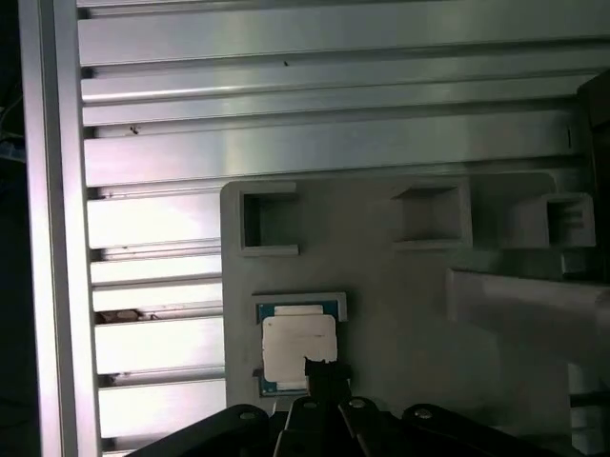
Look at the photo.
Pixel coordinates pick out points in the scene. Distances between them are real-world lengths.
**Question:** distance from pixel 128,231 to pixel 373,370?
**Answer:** 17.7 cm

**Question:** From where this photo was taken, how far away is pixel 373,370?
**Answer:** 23.4 cm

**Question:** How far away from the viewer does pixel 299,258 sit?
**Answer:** 23.5 cm

